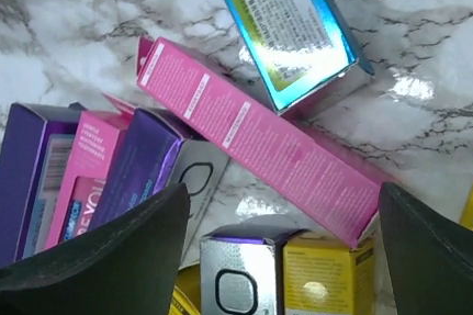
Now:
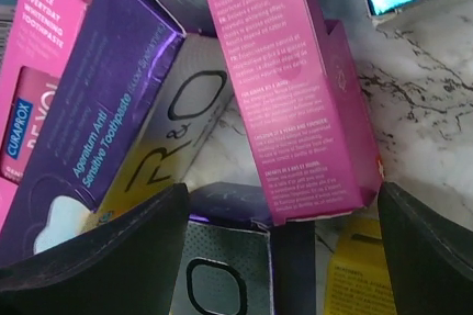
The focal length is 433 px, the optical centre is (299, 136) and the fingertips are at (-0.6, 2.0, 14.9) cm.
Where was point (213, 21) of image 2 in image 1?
[200, 131]
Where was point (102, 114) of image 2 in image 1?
[134, 195]
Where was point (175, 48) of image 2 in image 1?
[177, 148]
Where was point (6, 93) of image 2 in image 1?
[65, 196]
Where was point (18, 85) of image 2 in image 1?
[73, 189]
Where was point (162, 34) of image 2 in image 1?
[170, 141]
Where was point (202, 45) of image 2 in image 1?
[193, 146]
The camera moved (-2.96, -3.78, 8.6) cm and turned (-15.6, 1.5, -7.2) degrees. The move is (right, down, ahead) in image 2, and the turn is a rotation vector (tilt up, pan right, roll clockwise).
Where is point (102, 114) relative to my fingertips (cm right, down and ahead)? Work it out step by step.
Match in image 1: (134, 195)
Lens distortion: small
With the camera's turn undone = (134, 195) rotated by (15.6, -1.5, 7.2) degrees = (121, 54)
Disparity in y = 54 − 114 = -60 px
Pixels from centre = 54 − 136 = -82 px
Depth = (focal length × move down − pixels from centre × move ahead) ÷ disparity = (433 × (-3.78) − (-82) × 8.6) ÷ (-60) = (-1636.74 − (-705.2)) ÷ (-60) = -931.54 ÷ (-60) = 15.5 cm
Right of the camera = (x − centre x) × depth ÷ focal length = (102 − 299) × 15.5 ÷ 433 = -7.1 cm
Down from the camera = (y − centre y) × depth ÷ focal length = (114 − 136) × 15.5 ÷ 433 = -0.8 cm
From the fingertips = (right, down, depth) − fingertips = (-7.1, -0.8, 15.5) − (-0.6, 2.0, 14.9) = (-6.5, -2.8, 0.6) cm
Between the fingers? no
